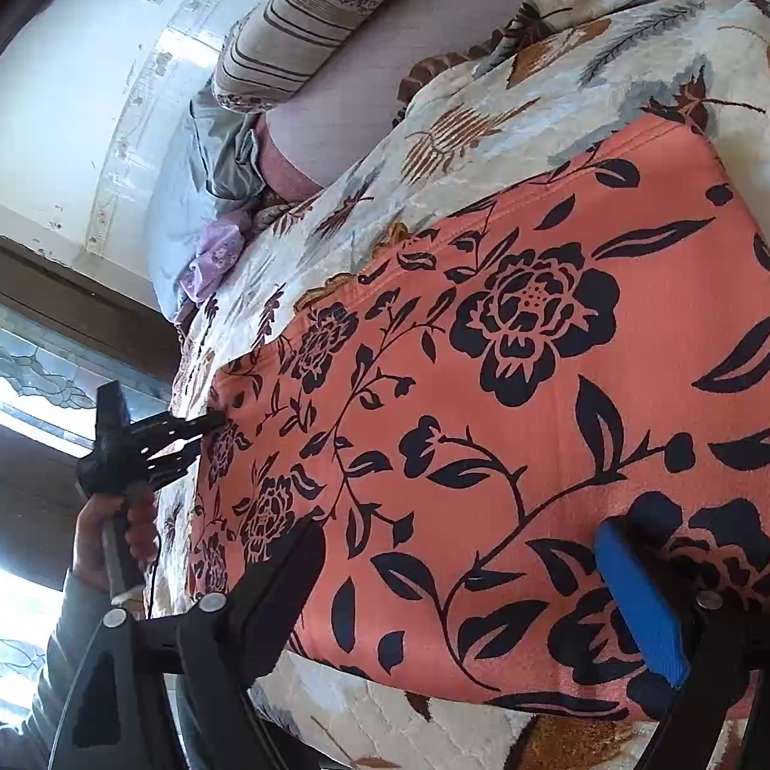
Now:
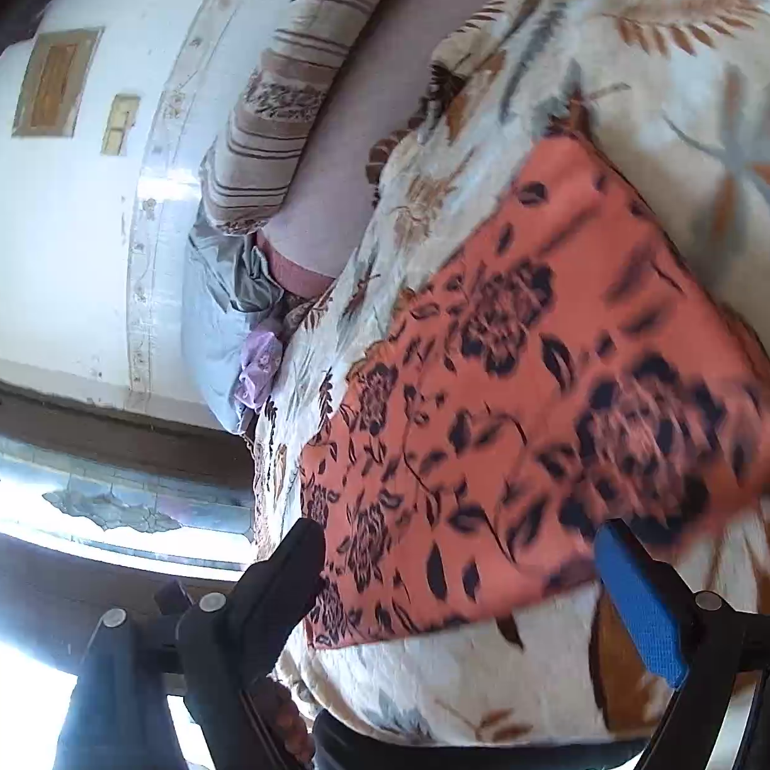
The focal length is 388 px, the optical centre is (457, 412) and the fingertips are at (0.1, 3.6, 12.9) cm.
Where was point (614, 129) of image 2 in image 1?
[737, 147]
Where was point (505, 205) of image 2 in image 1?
[571, 170]
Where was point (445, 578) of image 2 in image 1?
[355, 627]
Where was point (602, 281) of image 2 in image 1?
[695, 343]
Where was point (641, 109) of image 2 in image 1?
out of view
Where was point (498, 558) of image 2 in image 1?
[437, 646]
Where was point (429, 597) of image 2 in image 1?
[329, 636]
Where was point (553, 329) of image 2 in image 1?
[600, 374]
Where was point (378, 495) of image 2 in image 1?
[292, 468]
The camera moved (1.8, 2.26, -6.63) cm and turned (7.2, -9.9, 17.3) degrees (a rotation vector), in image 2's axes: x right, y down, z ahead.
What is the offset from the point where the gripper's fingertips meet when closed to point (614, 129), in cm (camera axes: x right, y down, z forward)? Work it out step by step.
In image 1: (737, 147)
Lens distortion: too large to triangulate
Depth ~ 18.7 cm
Right of the camera ~ 10.3 cm
Down from the camera ~ -18.5 cm
From the fingertips = (right, down, depth) - fingertips = (10.3, -18.5, 18.7) - (0.1, 3.6, 12.9) = (10.2, -22.1, 5.8) cm
Between the fingers? no
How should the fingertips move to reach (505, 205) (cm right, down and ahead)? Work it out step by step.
In image 1: (571, 170)
Lens distortion: noticeable, but triangulation still works here
Corrected for the turn = (571, 170) rotated by (-7.2, 9.9, -17.3) degrees = (565, 191)
Shift in x = 565 - 505 = 60 px
Pixels from centre = 565 - 457 = 108 px
Depth = (focal length * move right - pixels from centre * move ahead) / shift = (388 * 1.8 - 108 * (-6.63)) / 60 = (698.4 - (-716.04)) / 60 = 1414.44 / 60 = 23.6 cm
Right of the camera ~ 3.2 cm
Down from the camera ~ -14.2 cm
From the fingertips = (right, down, depth) - fingertips = (3.2, -14.2, 23.6) - (0.1, 3.6, 12.9) = (3.1, -17.8, 10.7) cm
Between the fingers? no
